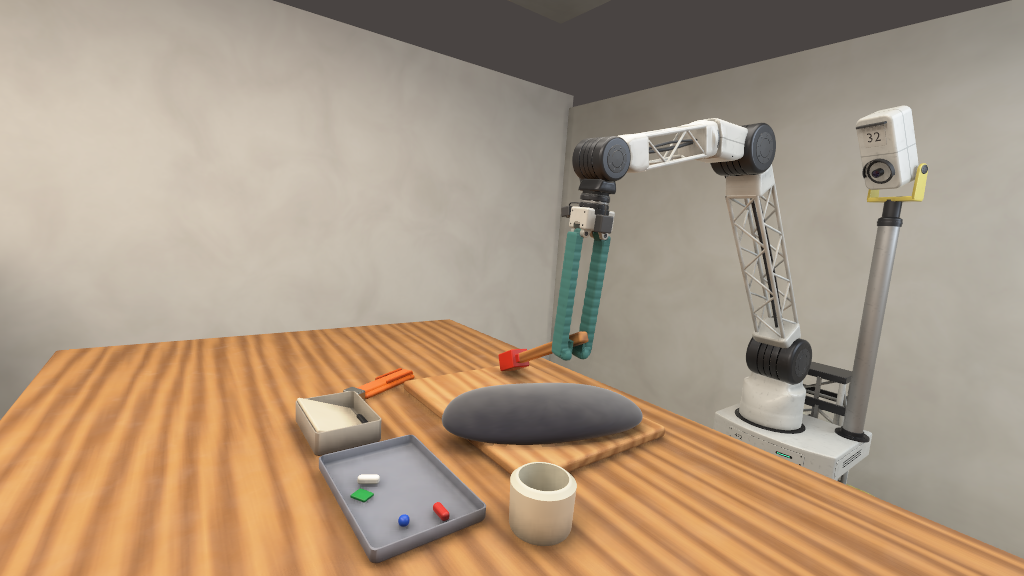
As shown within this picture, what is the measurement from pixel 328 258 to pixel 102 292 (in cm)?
100.5

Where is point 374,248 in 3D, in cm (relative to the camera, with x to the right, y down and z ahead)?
(-85.4, -24.5, 278.2)

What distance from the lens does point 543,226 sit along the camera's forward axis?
140.53 inches

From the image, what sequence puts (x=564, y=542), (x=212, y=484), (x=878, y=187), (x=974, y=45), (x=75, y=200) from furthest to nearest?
(x=75, y=200) > (x=974, y=45) > (x=878, y=187) > (x=212, y=484) > (x=564, y=542)

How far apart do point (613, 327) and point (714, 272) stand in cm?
85.5

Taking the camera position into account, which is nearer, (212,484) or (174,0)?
(212,484)

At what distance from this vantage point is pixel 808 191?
2225 mm

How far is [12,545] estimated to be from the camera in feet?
1.78

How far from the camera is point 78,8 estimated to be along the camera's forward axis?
1.88 metres

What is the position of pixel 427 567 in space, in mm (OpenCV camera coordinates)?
(-104, 344, 551)

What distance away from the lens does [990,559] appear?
635 millimetres

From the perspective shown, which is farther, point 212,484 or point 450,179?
point 450,179

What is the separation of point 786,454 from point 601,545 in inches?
40.10

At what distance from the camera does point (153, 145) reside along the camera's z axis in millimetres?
2088

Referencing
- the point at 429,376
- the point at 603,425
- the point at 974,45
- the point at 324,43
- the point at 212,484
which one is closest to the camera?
the point at 212,484

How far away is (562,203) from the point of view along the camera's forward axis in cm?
363.6

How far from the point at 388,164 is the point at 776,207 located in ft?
7.18

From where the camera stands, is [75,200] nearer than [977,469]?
No

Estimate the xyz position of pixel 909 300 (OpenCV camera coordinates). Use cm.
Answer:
(171.2, 5.4, 193.0)

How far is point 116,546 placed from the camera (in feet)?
1.81

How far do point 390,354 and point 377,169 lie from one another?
1.67m

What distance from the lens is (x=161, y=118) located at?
209.0cm

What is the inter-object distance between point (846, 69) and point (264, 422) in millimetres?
2699
